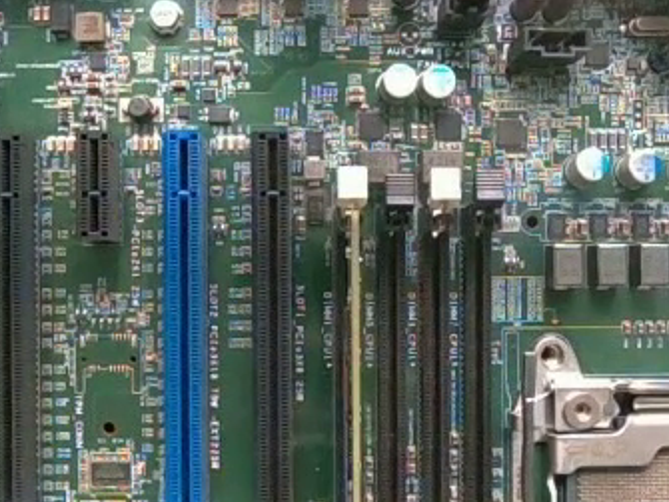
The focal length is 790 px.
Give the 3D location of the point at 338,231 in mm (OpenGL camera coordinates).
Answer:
(1, 5, -189)

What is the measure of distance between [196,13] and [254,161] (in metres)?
0.041

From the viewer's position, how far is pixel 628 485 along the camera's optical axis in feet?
0.621

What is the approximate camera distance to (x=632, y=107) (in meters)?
0.196

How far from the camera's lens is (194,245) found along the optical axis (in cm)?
18.0

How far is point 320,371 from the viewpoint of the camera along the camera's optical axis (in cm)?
18.9

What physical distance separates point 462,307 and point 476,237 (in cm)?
1.7

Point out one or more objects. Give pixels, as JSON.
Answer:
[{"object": "ram", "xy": [356, 389]}]

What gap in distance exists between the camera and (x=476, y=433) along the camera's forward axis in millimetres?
189

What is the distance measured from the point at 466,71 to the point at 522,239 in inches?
1.70

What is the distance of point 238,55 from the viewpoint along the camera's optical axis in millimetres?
192

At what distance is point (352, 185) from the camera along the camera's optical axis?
0.172 meters

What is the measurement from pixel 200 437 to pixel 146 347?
1.01 inches

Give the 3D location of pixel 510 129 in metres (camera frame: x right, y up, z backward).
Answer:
(0.042, 0.029, -0.193)

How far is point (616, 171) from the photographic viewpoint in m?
0.193
